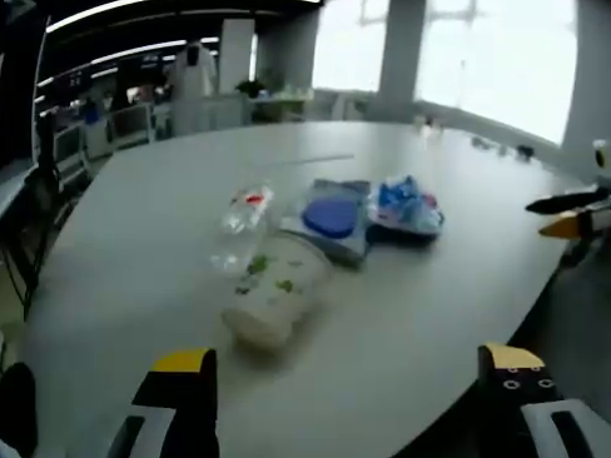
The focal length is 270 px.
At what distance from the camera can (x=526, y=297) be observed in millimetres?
242

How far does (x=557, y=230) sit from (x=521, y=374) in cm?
22.7

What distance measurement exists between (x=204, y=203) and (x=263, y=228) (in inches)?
7.34

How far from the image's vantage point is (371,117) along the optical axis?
330.1 centimetres

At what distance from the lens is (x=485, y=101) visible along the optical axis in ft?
6.275

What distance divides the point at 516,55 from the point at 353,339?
275.9 centimetres

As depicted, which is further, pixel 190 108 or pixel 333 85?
pixel 333 85

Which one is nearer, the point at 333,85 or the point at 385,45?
the point at 385,45

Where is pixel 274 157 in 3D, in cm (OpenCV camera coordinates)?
(-8.3, -18.9, 68.5)

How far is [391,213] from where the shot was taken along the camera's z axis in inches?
12.79

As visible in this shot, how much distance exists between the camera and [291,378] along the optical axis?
0.181m

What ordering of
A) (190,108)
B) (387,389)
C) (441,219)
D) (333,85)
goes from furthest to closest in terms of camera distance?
(333,85) > (190,108) > (441,219) > (387,389)

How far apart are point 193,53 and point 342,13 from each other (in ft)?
8.649

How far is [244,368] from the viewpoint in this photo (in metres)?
0.188

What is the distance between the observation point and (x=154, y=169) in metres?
0.619

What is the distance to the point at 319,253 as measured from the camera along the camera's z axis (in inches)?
8.94

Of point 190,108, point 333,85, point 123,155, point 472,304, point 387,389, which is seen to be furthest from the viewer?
point 333,85

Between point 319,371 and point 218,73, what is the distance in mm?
5999

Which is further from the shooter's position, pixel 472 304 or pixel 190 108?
pixel 190 108

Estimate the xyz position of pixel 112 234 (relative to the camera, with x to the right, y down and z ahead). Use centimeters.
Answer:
(-31.9, 0.5, 35.0)

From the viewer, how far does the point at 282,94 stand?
11.149 ft

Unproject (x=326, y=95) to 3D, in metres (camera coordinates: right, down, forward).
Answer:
(0.214, -1.651, 3.002)

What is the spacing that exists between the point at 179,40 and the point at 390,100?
4.876m
